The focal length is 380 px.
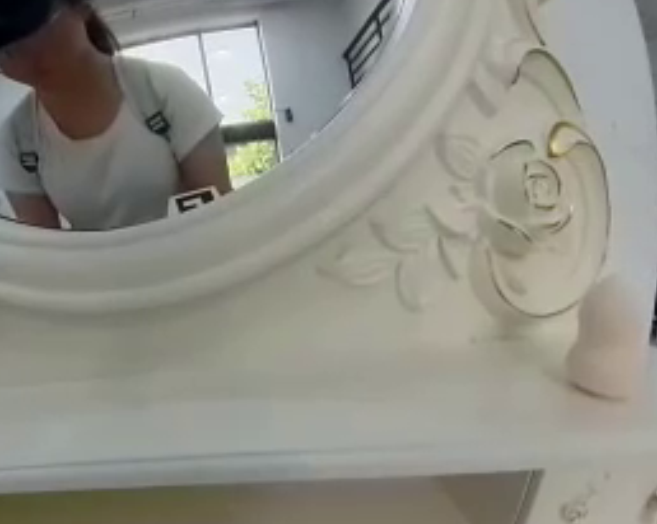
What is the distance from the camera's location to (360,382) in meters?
0.213

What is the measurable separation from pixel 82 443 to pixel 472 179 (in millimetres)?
268

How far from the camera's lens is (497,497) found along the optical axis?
189 mm

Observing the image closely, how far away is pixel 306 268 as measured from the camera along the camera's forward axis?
9.52 inches

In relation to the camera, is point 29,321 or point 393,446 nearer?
point 393,446

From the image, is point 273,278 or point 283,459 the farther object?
point 273,278

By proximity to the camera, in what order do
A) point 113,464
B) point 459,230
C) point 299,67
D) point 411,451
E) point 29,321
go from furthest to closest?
1. point 299,67
2. point 459,230
3. point 29,321
4. point 411,451
5. point 113,464

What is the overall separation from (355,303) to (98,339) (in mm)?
164

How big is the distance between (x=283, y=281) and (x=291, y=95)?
12.771 ft

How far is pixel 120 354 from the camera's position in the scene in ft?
0.702

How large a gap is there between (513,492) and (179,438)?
16.6cm

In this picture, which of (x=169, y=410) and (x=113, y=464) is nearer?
(x=113, y=464)

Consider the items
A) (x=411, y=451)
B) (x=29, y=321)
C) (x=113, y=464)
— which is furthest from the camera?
(x=29, y=321)

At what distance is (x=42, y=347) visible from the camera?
0.654 ft

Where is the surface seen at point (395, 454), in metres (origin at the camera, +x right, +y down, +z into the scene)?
(0.029, 0.069, 0.141)

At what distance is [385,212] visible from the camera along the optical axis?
9.92 inches

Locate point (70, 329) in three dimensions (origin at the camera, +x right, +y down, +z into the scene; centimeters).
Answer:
(-15.8, 3.4, 20.4)

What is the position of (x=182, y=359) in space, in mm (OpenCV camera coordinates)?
(-88, 58, 223)

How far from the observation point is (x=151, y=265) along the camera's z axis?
206 millimetres

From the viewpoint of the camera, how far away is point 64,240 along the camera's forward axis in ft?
0.627

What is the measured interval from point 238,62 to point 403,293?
3.991 m

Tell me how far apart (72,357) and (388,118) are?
243mm

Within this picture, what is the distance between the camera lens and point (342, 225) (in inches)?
9.54
